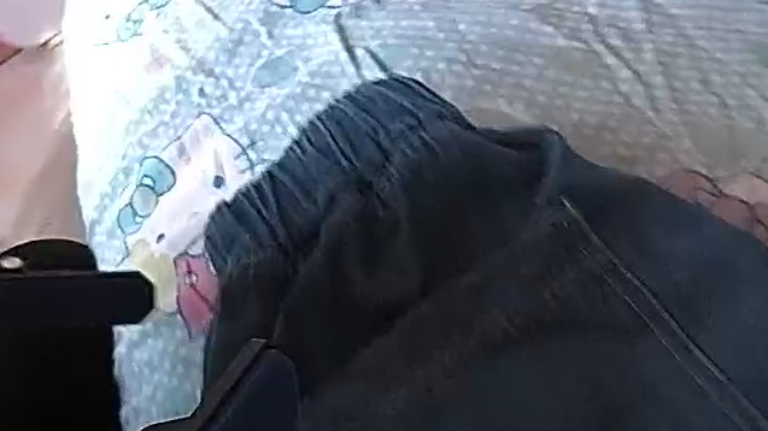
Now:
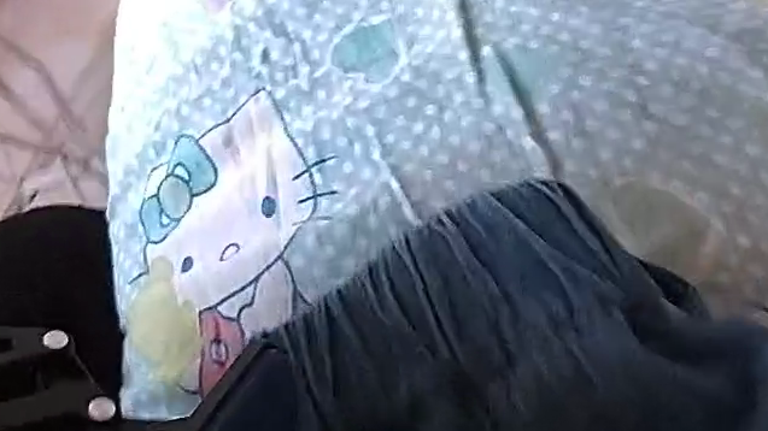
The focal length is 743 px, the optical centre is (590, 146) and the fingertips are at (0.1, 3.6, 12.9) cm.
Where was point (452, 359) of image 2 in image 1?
[351, 167]
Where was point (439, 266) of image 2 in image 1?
[336, 120]
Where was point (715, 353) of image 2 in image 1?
[521, 143]
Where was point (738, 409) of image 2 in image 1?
[538, 171]
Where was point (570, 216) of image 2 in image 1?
[418, 88]
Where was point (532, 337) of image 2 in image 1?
[399, 138]
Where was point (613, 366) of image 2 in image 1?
[449, 142]
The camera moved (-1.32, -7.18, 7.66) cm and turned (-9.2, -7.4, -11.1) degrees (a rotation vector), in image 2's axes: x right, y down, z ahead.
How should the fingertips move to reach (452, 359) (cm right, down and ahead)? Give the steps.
In image 1: (351, 167)
Lens distortion: small
Corrected for the turn = (351, 167) rotated by (9.2, 7.4, 11.1) degrees = (462, 12)
Parallax in y = 12 - 359 = -347 px
Pixels from centre = 12 - 146 = -134 px
Depth = (focal length * move down - pixels from centre * move ahead) / parallax = (743 * (-7.18) - (-134) * 7.66) / (-347) = (-5334.74 - (-1026.44)) / (-347) = -4308.3 / (-347) = 12.4 cm
Right of the camera ≈ -2.4 cm
Down from the camera ≈ 3.7 cm
Offset = (right, down, depth) - fingertips = (-2.4, 3.7, 12.4) - (0.1, 3.6, 12.9) = (-2.5, 0.1, -0.5) cm
Between the fingers? maybe
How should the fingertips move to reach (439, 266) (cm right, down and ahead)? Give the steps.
In image 1: (336, 120)
Lens distortion: small
Corrected for the turn = (336, 120) rotated by (9.2, 7.4, 11.1) degrees = (455, -37)
Parallax in y = -37 - 266 = -303 px
Pixels from centre = -37 - 146 = -183 px
Depth = (focal length * move down - pixels from centre * move ahead) / parallax = (743 * (-7.18) - (-183) * 7.66) / (-303) = (-5334.74 - (-1401.78)) / (-303) = -3932.96 / (-303) = 13.0 cm
Right of the camera = (x - centre x) * depth / focal length = (439 - 590) * 13.0 / 743 = -2.6 cm
Down from the camera = (y - centre y) * depth / focal length = (266 - 146) * 13.0 / 743 = 2.1 cm
Offset = (right, down, depth) - fingertips = (-2.6, 2.1, 13.0) - (0.1, 3.6, 12.9) = (-2.7, -1.5, 0.1) cm
Between the fingers? maybe
